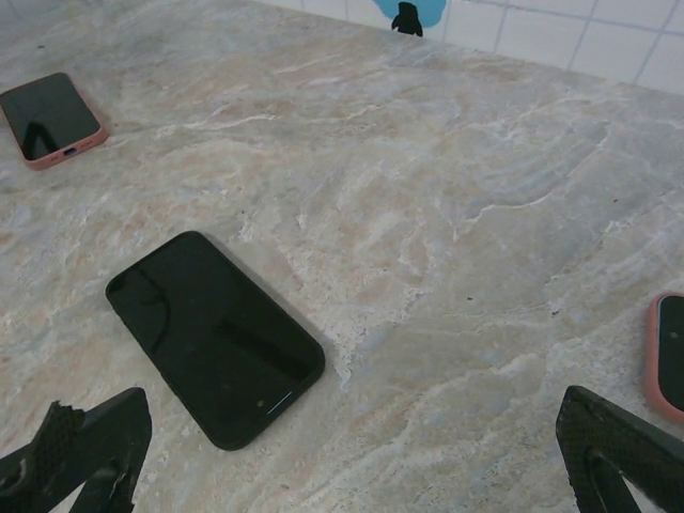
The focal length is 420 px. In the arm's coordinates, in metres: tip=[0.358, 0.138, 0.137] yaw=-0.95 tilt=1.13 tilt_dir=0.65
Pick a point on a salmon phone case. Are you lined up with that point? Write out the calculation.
Salmon phone case: pixel (89, 141)
Going straight down, the gripper lands at: (375, 500)
Error right in the picture ≈ -0.251 m
Error up in the picture ≈ 0.289 m
Picture right, in the arm's axes = (cos(yaw), sin(yaw)) = (cos(-0.95), sin(-0.95)) = (0.582, -0.813)
Picture up, in the arm's axes = (-sin(yaw), cos(yaw)) = (0.813, 0.582)
Move = error right × picture right + error up × picture up = -0.251 × (0.582, -0.813) + 0.289 × (0.813, 0.582) = (0.089, 0.372) m
Goal = tip + move = (0.358, 0.138) + (0.089, 0.372) = (0.447, 0.510) m
Distance to move = √(0.089² + 0.372²) = 0.382 m
Lined up (within 0.02 m)? 0.382 ≥ 0.02, so no
